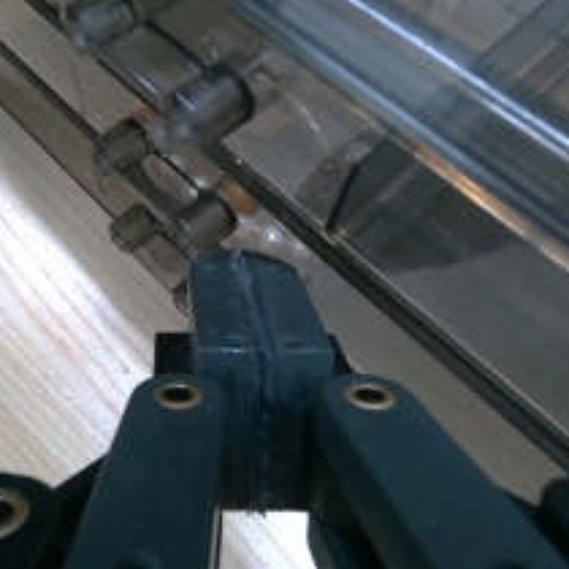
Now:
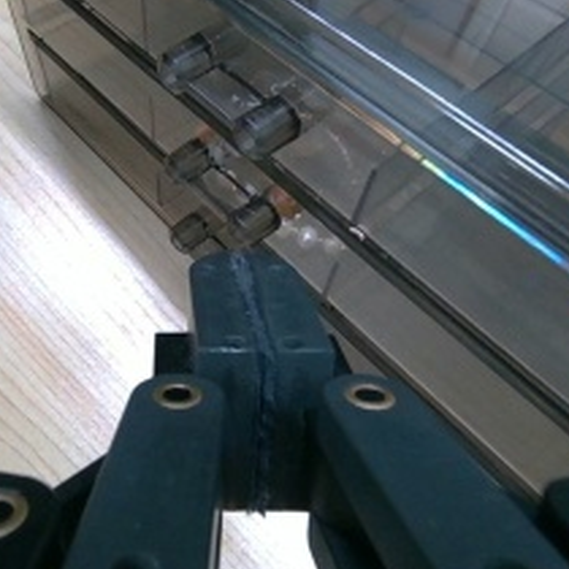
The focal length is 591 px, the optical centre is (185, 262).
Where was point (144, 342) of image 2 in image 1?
[86, 359]
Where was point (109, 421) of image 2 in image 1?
[45, 457]
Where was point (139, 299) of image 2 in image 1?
[79, 307]
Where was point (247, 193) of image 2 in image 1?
[196, 186]
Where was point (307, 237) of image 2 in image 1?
[272, 238]
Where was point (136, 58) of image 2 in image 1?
[53, 18]
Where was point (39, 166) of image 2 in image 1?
out of view
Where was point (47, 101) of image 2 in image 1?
out of view
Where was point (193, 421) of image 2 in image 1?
on the gripper
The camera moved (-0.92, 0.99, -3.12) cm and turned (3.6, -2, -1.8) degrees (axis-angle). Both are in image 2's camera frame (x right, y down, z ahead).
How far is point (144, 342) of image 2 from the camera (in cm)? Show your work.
In image 1: (86, 359)
Lens distortion: small
Corrected for the turn = (86, 359) rotated by (-3.6, 2, 1.8) degrees = (102, 394)
Parallax in y = 394 - 342 = 52 px
Pixels from centre = 394 - 262 = 132 px
Depth = (focal length * move down - pixels from centre * move ahead) / parallax = (591 * 0.99 - 132 * (-3.12)) / 52 = (585.09 - (-411.84)) / 52 = 996.93 / 52 = 19.2 cm
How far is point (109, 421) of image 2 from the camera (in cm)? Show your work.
In image 1: (45, 457)
Lens distortion: small
Corrected for the turn = (45, 457) rotated by (-3.6, 2, 1.8) degrees = (57, 493)
Parallax in y = 493 - 421 = 72 px
Pixels from centre = 493 - 262 = 231 px
Depth = (focal length * move down - pixels from centre * move ahead) / parallax = (591 * 0.99 - 231 * (-3.12)) / 72 = (585.09 - (-720.72)) / 72 = 1305.81 / 72 = 18.1 cm
